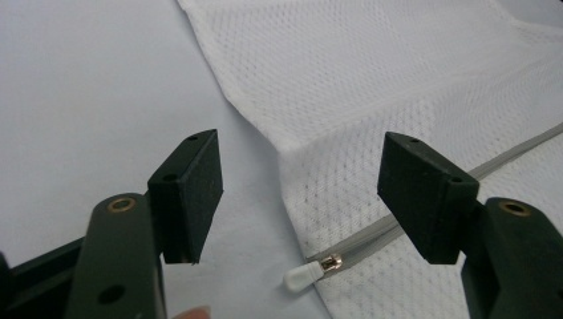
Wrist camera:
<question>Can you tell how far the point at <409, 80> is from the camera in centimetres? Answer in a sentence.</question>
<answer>I'd say 25.0 cm.</answer>
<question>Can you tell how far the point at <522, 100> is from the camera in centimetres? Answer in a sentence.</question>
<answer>I'd say 27.5 cm.</answer>
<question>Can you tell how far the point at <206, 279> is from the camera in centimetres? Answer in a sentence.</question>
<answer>I'd say 13.8 cm.</answer>
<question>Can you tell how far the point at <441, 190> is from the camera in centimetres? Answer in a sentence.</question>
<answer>I'd say 7.8 cm.</answer>
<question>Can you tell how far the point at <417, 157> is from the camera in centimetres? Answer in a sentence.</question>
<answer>I'd say 8.9 cm.</answer>
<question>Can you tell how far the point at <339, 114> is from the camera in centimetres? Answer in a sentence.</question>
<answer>I'd say 21.1 cm.</answer>
